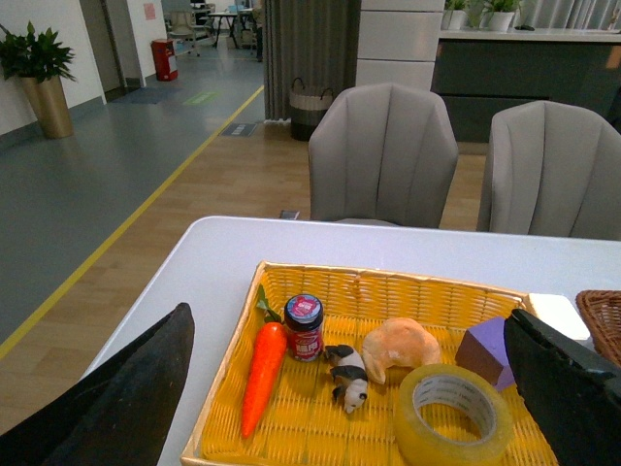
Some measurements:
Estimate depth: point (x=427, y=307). about 0.553m
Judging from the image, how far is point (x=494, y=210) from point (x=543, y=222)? about 0.169m
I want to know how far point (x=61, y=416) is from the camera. about 0.063m
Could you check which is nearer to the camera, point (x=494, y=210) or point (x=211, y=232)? point (x=211, y=232)
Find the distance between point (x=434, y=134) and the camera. about 0.990m
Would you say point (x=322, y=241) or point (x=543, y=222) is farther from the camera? point (x=543, y=222)
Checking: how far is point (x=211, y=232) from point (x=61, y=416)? about 0.758m
